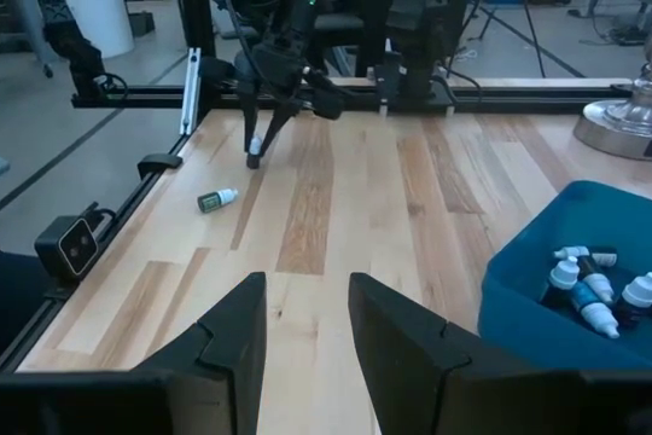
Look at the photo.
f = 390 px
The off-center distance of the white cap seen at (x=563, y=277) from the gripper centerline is twenty-two centimetres to the right.
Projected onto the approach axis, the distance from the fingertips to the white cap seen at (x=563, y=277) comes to eighteen centimetres.
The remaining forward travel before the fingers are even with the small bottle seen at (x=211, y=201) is thirty-four centimetres.
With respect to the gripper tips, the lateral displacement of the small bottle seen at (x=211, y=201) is eight centimetres to the left.
